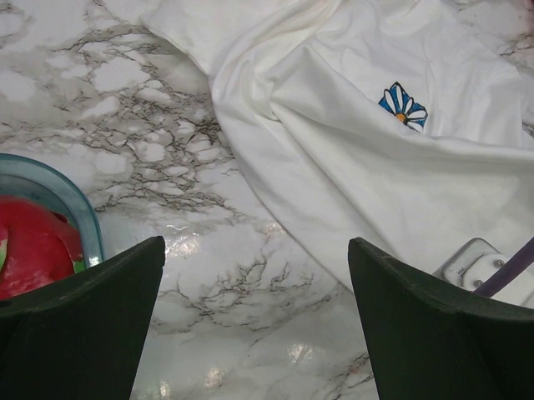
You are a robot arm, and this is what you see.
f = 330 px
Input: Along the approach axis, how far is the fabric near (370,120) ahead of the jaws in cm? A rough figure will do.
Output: 21 cm
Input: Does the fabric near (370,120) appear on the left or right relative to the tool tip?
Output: right
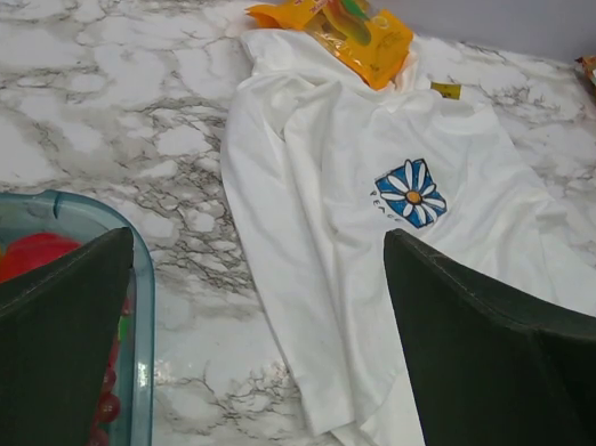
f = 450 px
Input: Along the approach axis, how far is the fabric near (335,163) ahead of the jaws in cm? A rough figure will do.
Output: 25 cm
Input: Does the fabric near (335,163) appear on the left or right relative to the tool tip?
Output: right
